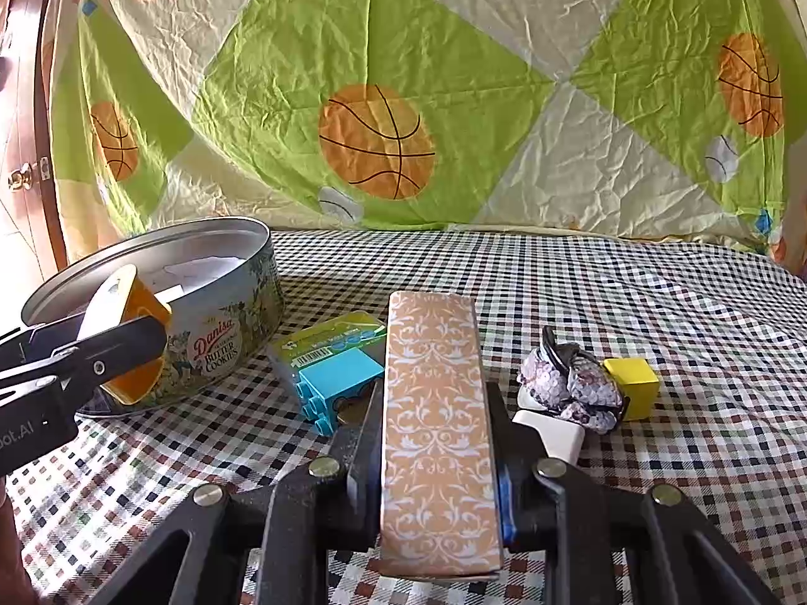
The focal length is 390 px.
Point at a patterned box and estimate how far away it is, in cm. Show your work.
Position in the image: (436, 427)
Edge pixels: (382, 434), (490, 438)
Size in pixels = √((490 - 382)² + (438 - 434)²) = 108 px
True size ≈ 2.4 cm
Depth = focal length · true size / size in pixels = 390 · 2.4 / 108 = 8.7 cm
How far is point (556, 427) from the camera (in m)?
0.171
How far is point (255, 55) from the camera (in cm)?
42.6
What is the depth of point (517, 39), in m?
0.397
